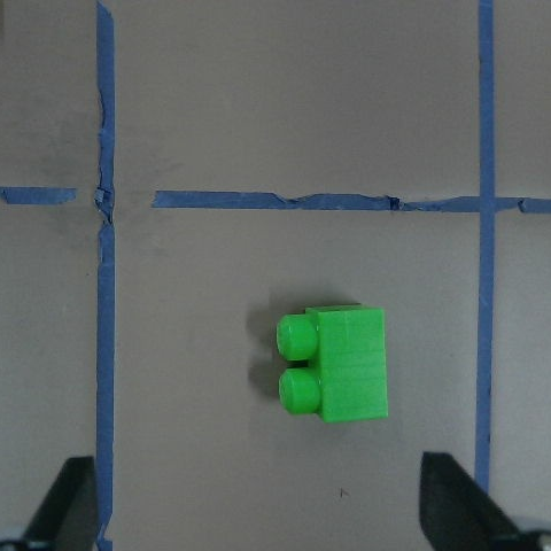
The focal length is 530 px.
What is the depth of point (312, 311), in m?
0.308
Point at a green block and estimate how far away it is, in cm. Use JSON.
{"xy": [340, 339], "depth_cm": 29.7}
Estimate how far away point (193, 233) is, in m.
0.320
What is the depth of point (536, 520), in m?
0.350
